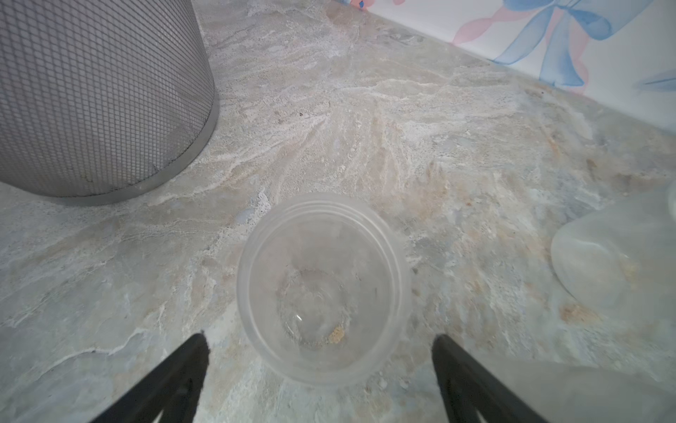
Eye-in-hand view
Operator: Give me the range from the camera to the surface at [457, 90]. Roughly is fine. Tell me briefly.
Robot: 32 cm.
Operator: which one closer to camera, the surface at [528, 46] or the surface at [516, 293]? Tell me briefly.
Robot: The surface at [516, 293], it seems.
Operator: From the camera, how far is the surface at [549, 122]? Roughly is fine. Tell me briefly.
Robot: The depth is 31 cm.
